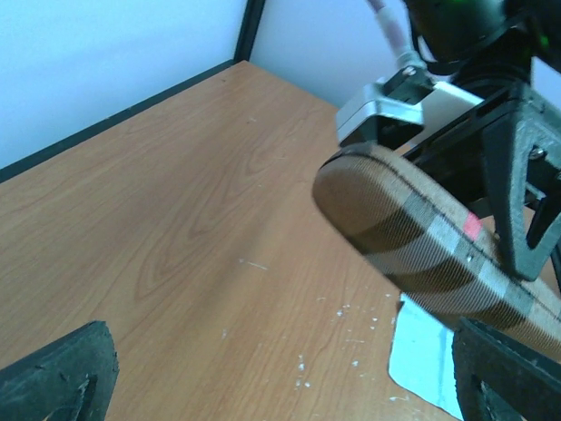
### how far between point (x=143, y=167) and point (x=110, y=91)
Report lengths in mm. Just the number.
150

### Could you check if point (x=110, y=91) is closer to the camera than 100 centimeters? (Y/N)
Y

